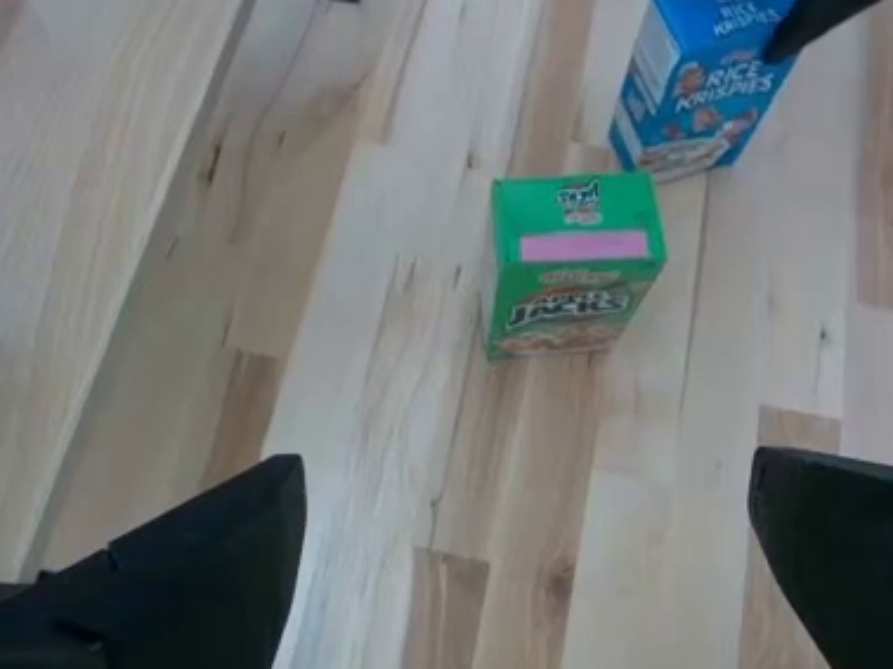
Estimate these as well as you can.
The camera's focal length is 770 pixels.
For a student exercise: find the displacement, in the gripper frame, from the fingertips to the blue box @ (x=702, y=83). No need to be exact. The arm brings its fingertips to the blue box @ (x=702, y=83) by translating the gripper 113 millimeters to the right, 53 millimeters up and 312 millimeters forward.
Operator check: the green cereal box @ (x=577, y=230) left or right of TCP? Aligning the TCP with the green cereal box @ (x=577, y=230) requires a shift to the right.
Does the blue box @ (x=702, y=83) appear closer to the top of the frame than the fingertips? Yes.
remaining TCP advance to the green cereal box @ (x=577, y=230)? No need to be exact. To be level with the green cereal box @ (x=577, y=230), the gripper must still advance 226 millimeters.
